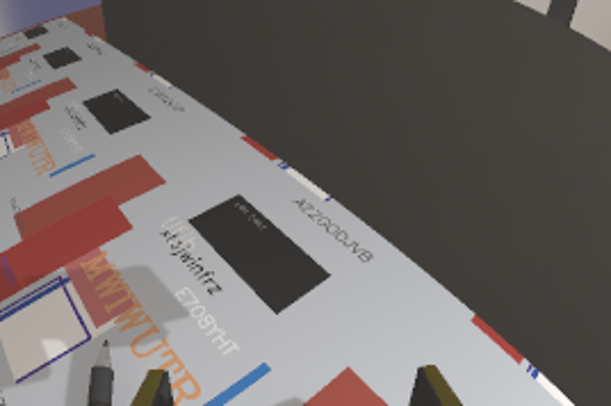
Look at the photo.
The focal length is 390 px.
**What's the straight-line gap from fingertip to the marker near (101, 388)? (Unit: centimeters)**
Approximately 12.8 centimeters

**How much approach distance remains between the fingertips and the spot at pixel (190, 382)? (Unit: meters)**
Approximately 0.067 meters

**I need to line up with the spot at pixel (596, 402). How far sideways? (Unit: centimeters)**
Right by 36.0 centimeters

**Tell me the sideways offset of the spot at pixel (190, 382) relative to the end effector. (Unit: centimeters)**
Left by 6.0 centimeters

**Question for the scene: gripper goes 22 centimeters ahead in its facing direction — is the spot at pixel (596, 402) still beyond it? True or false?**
False

